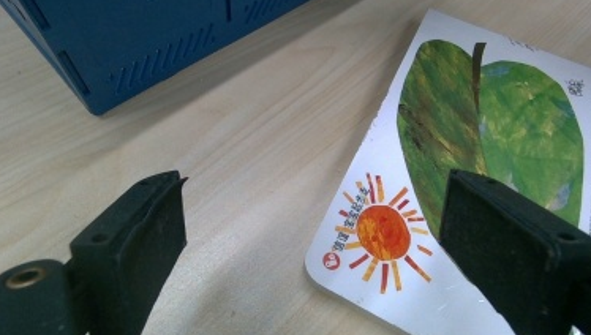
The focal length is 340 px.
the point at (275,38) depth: 20.7 cm
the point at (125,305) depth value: 6.3 cm
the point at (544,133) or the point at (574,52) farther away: the point at (574,52)
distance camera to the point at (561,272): 6.3 cm
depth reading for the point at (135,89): 16.9 cm
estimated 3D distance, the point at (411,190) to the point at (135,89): 14.2 cm
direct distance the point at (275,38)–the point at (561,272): 18.3 cm
